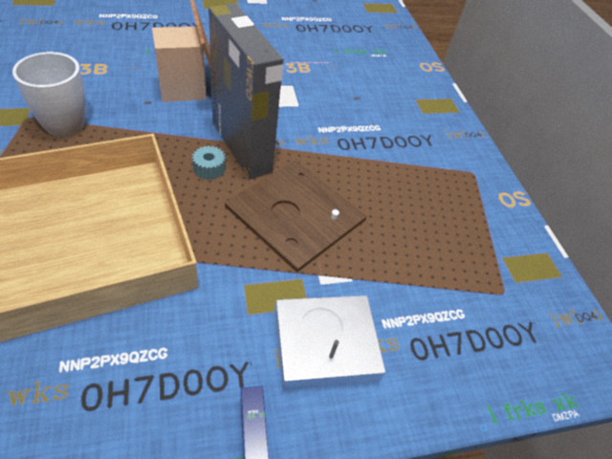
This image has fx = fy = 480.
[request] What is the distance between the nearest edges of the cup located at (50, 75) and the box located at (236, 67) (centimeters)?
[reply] 16
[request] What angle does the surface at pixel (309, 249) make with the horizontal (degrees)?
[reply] 0
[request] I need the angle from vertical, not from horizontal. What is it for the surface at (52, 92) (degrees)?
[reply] 1
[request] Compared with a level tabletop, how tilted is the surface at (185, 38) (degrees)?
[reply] 0
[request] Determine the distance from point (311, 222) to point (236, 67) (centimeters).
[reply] 20
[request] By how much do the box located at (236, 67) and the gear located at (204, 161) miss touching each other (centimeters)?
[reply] 2
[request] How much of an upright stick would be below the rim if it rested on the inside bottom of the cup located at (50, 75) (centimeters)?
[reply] 8
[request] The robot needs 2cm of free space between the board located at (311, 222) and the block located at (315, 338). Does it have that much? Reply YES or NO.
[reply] YES
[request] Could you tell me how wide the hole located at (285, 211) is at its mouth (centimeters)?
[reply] 4
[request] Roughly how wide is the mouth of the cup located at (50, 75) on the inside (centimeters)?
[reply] 7
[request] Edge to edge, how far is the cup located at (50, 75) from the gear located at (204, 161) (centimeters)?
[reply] 15
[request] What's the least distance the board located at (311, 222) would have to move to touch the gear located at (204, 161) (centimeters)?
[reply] 4
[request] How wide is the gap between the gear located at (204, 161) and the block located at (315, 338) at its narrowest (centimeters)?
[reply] 20
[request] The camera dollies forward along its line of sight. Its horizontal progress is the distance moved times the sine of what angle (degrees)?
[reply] 40
